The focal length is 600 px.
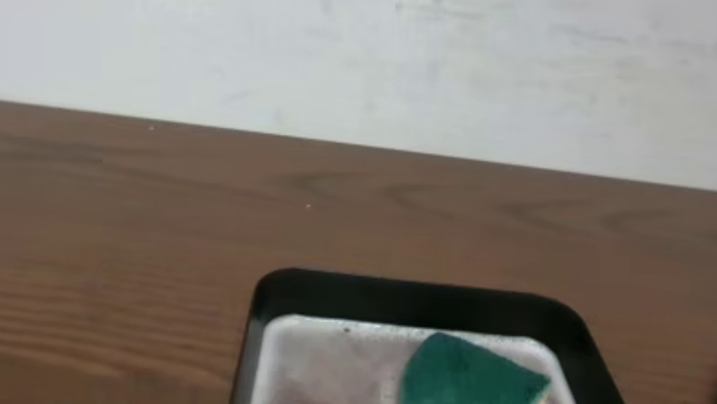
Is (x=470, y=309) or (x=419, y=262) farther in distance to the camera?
(x=419, y=262)

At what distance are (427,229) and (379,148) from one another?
0.482ft

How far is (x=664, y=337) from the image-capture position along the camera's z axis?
396mm

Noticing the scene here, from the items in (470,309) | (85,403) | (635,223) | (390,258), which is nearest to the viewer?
(85,403)

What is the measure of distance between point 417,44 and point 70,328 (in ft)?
1.22

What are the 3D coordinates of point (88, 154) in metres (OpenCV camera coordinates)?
(-0.234, -0.041, 0.510)

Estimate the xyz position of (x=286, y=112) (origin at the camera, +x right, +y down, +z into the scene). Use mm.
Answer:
(-69, -85, 572)

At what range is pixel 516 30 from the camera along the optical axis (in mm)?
539

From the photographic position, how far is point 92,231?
0.41m

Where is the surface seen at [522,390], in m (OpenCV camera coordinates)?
(0.082, 0.095, 0.295)

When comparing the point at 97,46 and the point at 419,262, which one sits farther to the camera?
the point at 97,46

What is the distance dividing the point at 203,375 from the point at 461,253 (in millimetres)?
220

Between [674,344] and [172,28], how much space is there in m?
0.47

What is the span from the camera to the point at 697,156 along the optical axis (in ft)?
1.98

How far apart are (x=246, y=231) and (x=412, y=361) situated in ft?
0.60

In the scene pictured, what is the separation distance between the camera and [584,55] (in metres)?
0.55

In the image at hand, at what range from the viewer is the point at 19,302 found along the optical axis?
0.34 metres

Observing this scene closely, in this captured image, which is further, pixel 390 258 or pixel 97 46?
pixel 97 46

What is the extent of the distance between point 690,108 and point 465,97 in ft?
0.71

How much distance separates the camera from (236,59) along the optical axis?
1.795 ft

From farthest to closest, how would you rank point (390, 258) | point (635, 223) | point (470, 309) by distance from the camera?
1. point (635, 223)
2. point (390, 258)
3. point (470, 309)

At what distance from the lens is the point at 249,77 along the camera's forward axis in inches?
21.83

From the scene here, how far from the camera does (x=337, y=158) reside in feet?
1.86
